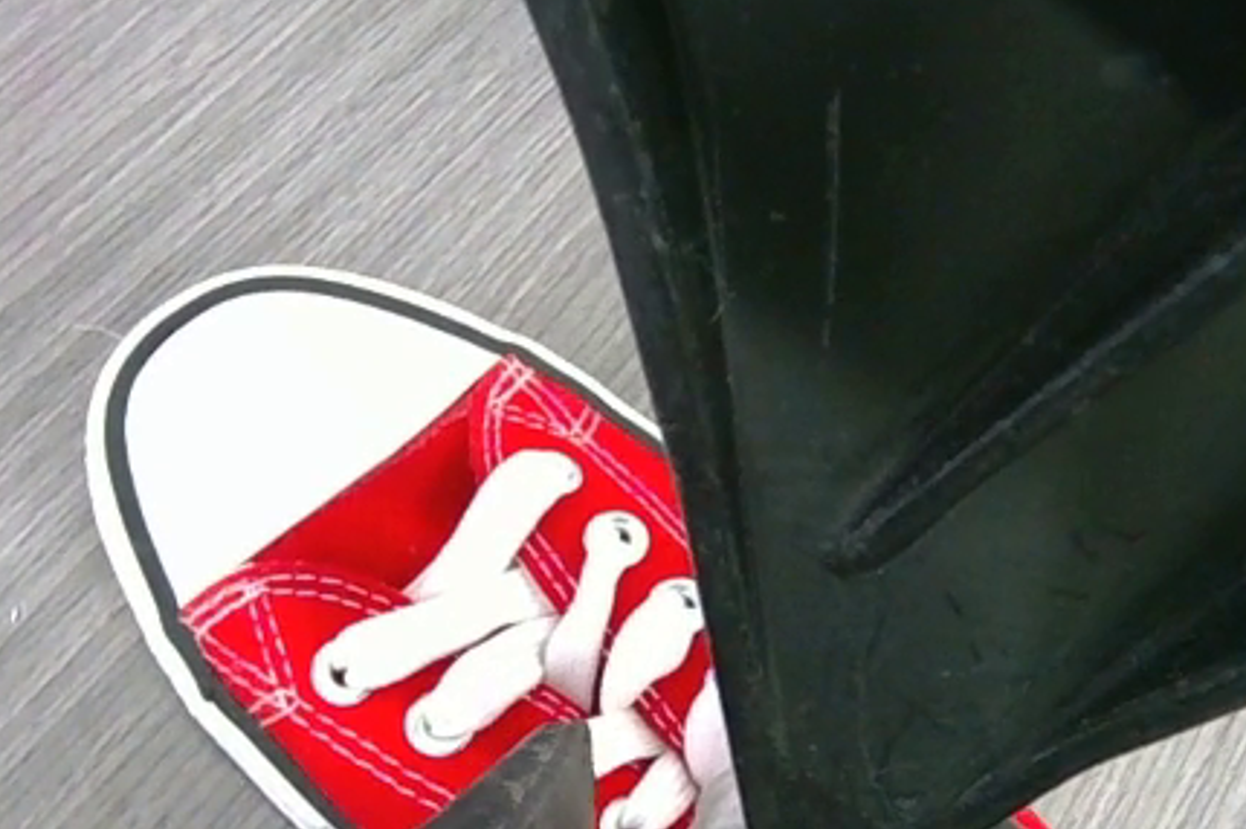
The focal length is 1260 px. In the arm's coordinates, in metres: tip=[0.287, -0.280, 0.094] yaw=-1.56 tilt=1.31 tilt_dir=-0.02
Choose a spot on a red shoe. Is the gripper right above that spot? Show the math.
Red shoe: at (386, 508)
Where the gripper would land: (722, 759)
Gap right in the image ≈ -0.049 m
Gap up in the image ≈ 0.051 m
Image right, in the arm's axes = (cos(yaw), sin(yaw)) = (cos(-1.56), sin(-1.56)) = (0.011, -1.000)
Image up, in the arm's axes = (-sin(yaw), cos(yaw)) = (1.000, 0.011)
Move = gap right × image right + gap up × image up = -0.049 × (0.011, -1.000) + 0.051 × (1.000, 0.011) = (0.050, 0.050) m
Target = tip + move = (0.287, -0.280) + (0.050, 0.050) = (0.337, -0.230) m
Distance to move = √(0.050² + 0.050²) = 0.071 m
Lined up (within 0.02 m)? 0.071 ≥ 0.02, so no
